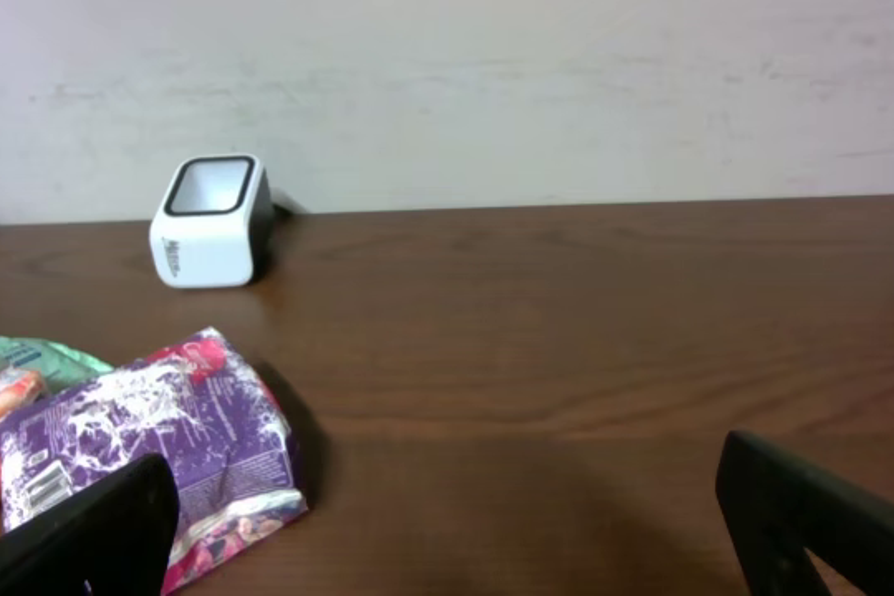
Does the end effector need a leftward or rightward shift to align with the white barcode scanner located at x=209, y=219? left
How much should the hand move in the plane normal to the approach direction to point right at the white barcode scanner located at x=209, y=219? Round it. 19 cm left, 6 cm down
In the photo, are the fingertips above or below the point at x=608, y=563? above
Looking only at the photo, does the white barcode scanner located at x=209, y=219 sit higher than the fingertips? yes
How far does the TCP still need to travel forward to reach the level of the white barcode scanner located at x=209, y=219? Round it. 36 cm
